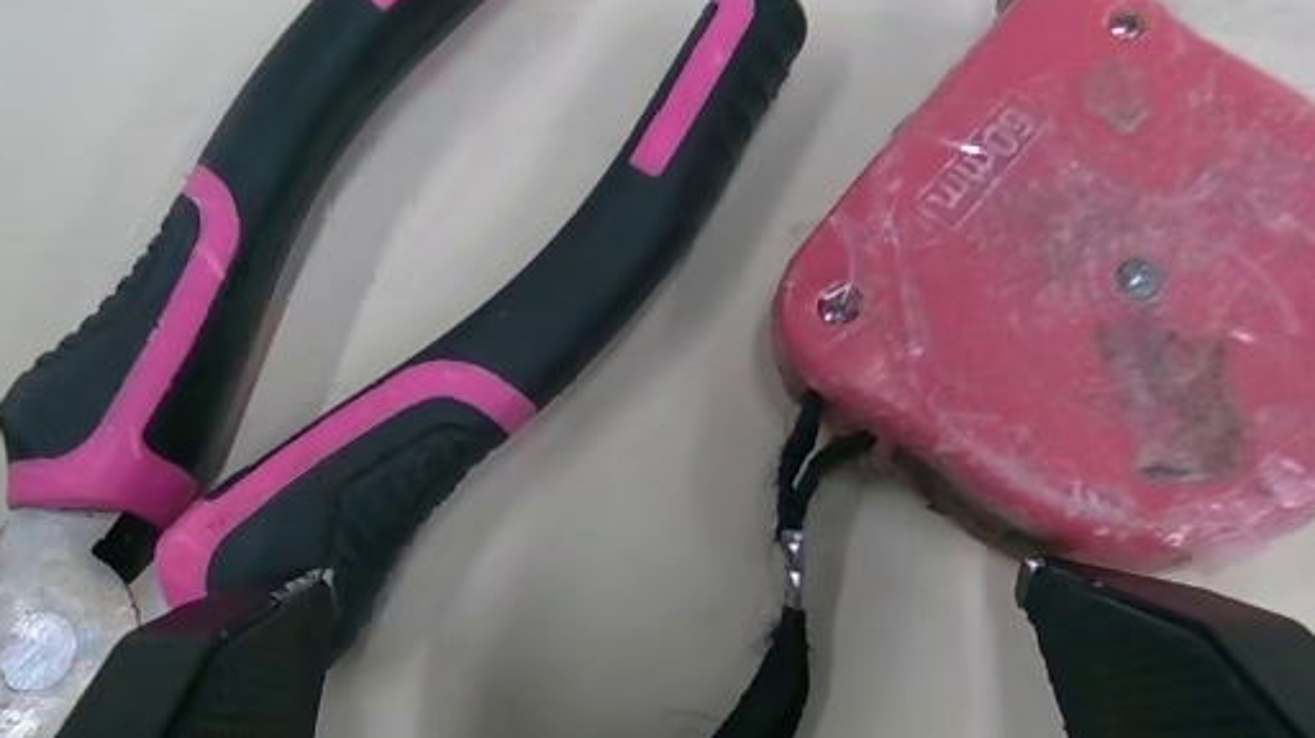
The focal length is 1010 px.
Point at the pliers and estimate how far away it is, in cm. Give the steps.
Location: (119, 421)
Edges: (79, 328), (381, 582)
Size in the image = √((381 − 79)² + (582 − 328)²) = 395 px
True size ≈ 4.6 cm
Distance = focal length × true size ÷ size in the image = 1010 × 4.6 ÷ 395 = 11.8 cm
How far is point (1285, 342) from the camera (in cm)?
9.9
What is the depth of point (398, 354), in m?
0.122
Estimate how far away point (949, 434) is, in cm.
10.0
